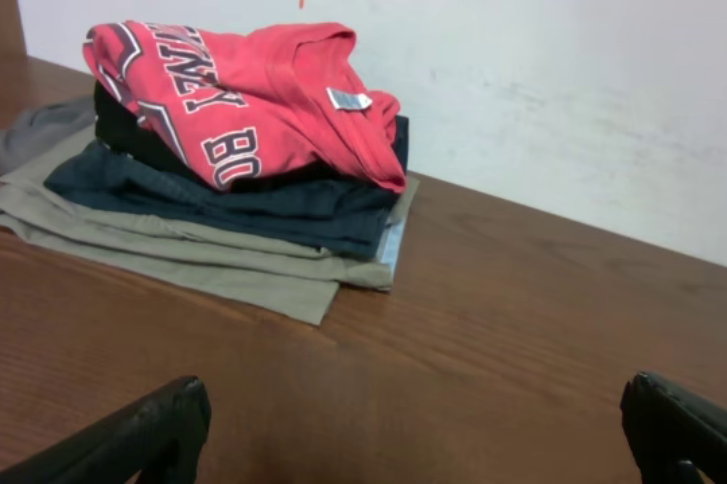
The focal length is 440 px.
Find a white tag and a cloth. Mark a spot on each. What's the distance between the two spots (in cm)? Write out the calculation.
White tag: at (348, 101), depth ≈ 38.0 cm
Cloth: at (228, 92), depth ≈ 34.7 cm
Difference in the image plane ≈ 9.1 cm
Depth difference = 38.0 - 34.7 = 3.3 cm
Distance = √(difference in the image plane² + depth difference²) = √(9.1² + 3.3²) = 9.7 cm
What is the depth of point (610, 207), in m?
0.624
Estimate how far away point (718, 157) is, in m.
0.574
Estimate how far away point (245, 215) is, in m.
0.358
